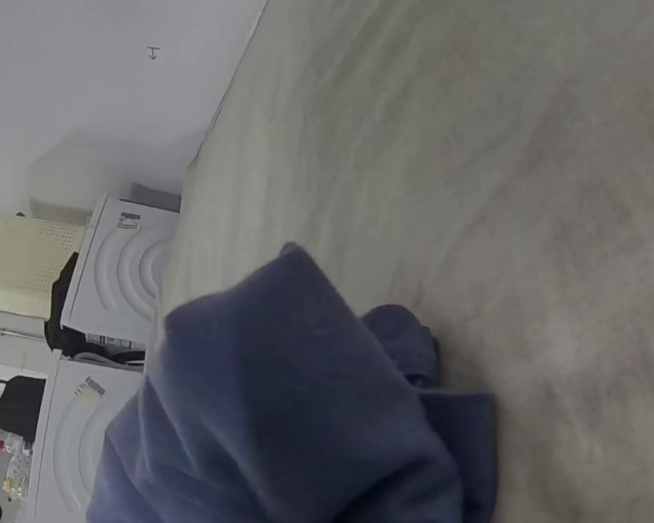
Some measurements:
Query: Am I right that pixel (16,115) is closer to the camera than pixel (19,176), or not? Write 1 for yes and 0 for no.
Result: 1
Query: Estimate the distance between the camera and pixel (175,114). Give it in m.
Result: 1.30
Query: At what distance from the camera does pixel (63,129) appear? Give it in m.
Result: 1.29
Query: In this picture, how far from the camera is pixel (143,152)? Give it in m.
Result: 1.43
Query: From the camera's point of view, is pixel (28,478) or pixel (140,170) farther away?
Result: pixel (140,170)
